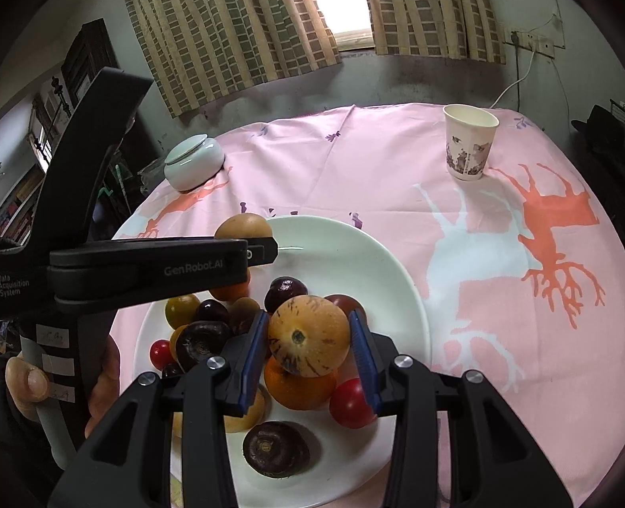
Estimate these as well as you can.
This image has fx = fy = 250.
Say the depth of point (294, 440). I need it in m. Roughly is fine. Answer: 0.12 m
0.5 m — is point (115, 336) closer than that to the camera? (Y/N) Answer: Y
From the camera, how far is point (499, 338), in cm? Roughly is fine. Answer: 13 cm
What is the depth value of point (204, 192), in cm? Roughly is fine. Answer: 41 cm
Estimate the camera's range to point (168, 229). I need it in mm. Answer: 373 mm
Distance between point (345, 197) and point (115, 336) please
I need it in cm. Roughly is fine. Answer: 37 cm
